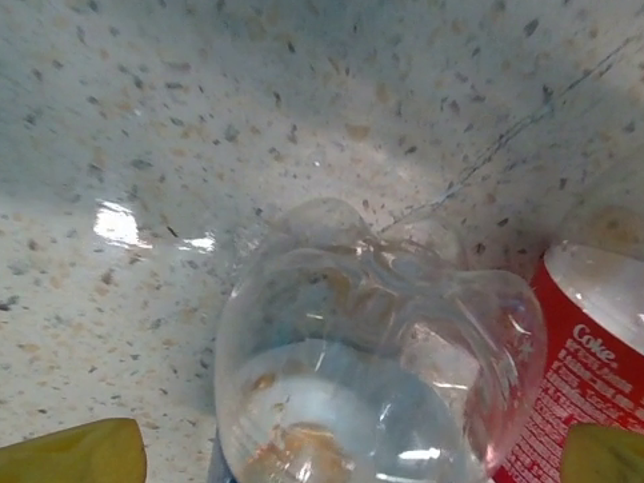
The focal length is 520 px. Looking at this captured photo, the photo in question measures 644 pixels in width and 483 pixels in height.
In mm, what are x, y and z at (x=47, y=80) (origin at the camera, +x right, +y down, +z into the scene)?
(-55, -32, 107)

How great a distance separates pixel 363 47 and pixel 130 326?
89 mm

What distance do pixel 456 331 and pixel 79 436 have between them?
0.292 feet

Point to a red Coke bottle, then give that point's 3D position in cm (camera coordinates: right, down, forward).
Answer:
[623,366], at (5.7, 2.3, 9.4)

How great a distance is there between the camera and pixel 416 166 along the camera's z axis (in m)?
0.122

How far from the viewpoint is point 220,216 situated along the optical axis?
0.405 ft

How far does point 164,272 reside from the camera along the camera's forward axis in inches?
5.08

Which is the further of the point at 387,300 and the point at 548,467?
the point at 387,300

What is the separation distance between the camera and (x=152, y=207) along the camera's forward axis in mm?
121

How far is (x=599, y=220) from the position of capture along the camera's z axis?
13.2 cm

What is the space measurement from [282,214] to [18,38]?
2.48 inches

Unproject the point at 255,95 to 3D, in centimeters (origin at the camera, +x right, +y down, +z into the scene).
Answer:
(-1.4, -3.1, 11.2)

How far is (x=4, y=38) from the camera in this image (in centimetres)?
10.3

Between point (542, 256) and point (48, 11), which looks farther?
point (542, 256)

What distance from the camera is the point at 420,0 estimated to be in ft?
0.346

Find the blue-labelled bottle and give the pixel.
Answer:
(358, 391)

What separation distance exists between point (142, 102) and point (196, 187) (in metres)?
0.021

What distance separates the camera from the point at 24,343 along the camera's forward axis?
135 millimetres
